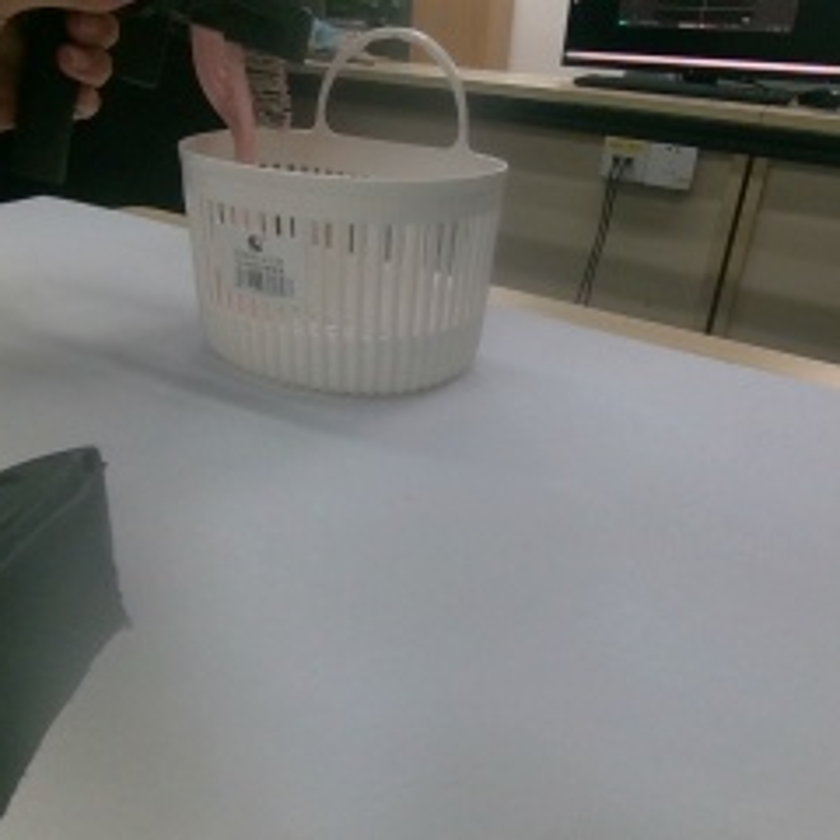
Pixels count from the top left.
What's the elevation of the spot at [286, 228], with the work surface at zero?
Approx. 7.8 cm
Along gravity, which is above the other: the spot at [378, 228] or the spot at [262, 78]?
The spot at [262, 78]
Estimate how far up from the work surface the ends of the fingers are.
Approx. 10.1 cm
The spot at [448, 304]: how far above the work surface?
Approx. 4.4 cm
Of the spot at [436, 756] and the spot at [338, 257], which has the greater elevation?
The spot at [338, 257]
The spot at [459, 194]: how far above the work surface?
Approx. 9.4 cm
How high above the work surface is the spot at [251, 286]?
Approx. 4.8 cm
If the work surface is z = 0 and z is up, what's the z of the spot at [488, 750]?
Approx. 0.0 cm
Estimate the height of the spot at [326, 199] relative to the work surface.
Approx. 9.1 cm
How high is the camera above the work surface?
Approx. 16.1 cm
